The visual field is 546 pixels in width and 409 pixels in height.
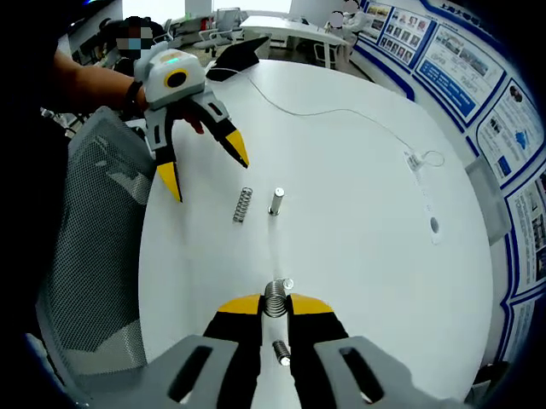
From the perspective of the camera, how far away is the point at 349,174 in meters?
0.320

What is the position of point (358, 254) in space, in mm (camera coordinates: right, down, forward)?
(130, 69, 258)

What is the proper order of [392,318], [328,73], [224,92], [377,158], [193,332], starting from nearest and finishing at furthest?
[193,332], [392,318], [377,158], [224,92], [328,73]

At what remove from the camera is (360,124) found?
401 millimetres

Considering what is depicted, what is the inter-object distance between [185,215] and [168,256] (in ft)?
0.220

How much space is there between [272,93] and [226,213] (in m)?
0.354

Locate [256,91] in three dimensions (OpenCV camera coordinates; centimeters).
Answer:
(-5.3, -31.7, 40.2)

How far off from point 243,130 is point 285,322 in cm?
34.1

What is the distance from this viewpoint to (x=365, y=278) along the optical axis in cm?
24.3

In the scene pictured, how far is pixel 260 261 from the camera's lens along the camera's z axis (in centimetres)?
23.7

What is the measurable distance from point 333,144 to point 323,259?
0.239 meters

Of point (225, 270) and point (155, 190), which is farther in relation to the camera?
point (155, 190)

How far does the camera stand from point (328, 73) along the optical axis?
1.746 ft

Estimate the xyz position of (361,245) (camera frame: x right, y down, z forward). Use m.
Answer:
(0.137, 0.057, 0.264)

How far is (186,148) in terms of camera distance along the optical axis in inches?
11.72

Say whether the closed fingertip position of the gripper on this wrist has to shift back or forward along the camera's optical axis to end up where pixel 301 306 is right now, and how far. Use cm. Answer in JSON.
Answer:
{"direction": "back", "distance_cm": 3.8}

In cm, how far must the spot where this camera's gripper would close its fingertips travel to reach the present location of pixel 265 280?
10.8

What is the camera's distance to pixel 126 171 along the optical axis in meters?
0.223

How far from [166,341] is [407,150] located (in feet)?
2.246

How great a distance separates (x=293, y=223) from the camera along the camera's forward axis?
265 mm

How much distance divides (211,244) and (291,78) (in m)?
0.536

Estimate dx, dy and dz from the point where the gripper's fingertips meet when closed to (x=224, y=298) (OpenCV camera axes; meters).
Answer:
(-0.071, 0.054, 0.084)

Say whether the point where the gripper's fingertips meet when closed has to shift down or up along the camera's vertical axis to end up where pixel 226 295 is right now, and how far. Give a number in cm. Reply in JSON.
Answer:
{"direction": "down", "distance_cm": 4.9}

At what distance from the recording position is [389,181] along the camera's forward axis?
33.3cm

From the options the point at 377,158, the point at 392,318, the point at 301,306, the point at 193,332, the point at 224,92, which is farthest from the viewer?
the point at 224,92

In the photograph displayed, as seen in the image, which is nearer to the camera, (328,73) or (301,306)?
(301,306)

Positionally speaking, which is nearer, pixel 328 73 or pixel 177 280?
pixel 177 280
